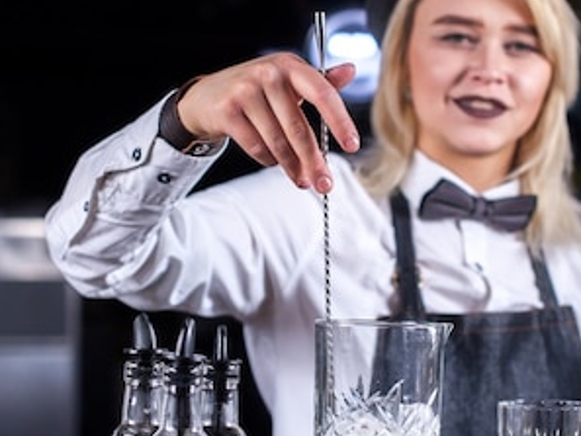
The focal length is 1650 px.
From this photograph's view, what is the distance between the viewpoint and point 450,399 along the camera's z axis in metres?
2.36

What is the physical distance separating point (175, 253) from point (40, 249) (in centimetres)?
546

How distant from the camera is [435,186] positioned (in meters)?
2.49

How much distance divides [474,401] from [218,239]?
17.1 inches

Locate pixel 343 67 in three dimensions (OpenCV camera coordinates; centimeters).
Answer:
(6, -16, 175)

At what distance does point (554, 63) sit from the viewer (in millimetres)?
2564

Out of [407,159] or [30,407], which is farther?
[30,407]

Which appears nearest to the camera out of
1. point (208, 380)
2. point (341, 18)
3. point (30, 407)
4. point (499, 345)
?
point (208, 380)

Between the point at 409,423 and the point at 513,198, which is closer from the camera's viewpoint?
the point at 409,423

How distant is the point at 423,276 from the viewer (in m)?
2.49

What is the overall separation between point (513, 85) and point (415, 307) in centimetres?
38

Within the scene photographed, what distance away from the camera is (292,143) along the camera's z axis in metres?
1.67

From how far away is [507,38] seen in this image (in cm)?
252

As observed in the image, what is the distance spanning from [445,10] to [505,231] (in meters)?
0.35

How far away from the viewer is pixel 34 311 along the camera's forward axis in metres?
7.57

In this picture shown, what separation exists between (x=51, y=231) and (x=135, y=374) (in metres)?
0.63

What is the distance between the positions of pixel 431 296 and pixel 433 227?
107 millimetres

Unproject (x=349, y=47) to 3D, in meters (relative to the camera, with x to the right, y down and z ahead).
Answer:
(0.34, -0.99, 9.60)

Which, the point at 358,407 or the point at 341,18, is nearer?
the point at 358,407

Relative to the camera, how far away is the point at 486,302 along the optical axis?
2.48m

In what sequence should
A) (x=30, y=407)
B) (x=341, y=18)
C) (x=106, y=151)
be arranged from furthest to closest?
(x=341, y=18), (x=30, y=407), (x=106, y=151)

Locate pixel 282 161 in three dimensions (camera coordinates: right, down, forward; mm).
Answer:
(-8, -59, 1713)

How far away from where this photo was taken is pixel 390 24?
2.65 meters
